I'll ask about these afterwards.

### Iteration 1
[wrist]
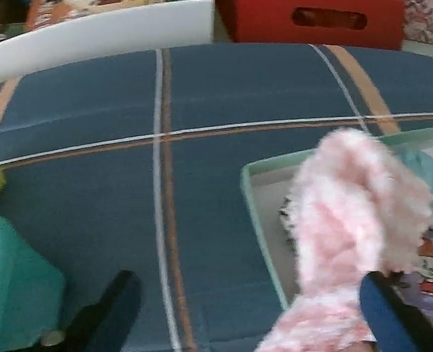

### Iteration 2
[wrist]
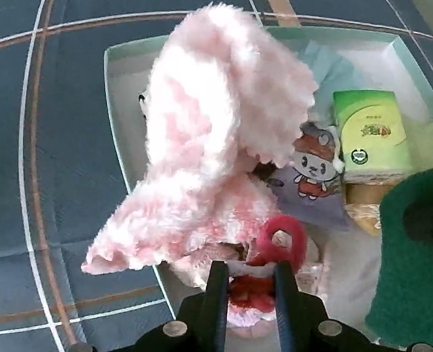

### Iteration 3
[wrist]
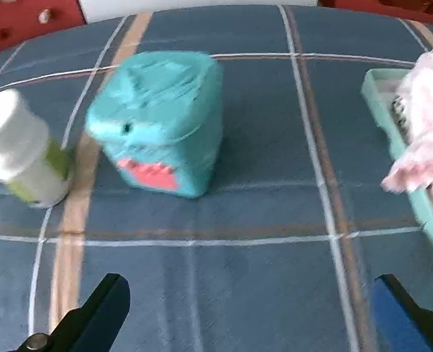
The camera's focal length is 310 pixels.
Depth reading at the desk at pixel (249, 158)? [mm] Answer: 253
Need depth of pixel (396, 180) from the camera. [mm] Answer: 191
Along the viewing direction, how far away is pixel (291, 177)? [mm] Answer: 240
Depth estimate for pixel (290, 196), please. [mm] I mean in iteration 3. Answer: 230
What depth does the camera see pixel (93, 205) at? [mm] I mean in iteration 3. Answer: 243
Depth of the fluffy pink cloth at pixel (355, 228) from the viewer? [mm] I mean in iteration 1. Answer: 147
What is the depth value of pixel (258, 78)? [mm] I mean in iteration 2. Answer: 145
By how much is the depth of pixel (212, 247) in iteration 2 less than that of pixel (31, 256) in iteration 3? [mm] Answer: 74
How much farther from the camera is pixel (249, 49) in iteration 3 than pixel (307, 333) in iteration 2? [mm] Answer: 264
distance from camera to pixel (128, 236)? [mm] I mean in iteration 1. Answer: 217
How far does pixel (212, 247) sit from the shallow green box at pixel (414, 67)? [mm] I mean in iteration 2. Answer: 282
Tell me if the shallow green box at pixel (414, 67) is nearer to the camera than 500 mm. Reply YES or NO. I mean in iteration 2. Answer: YES.
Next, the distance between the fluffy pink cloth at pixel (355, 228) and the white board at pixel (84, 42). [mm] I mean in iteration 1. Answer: 390
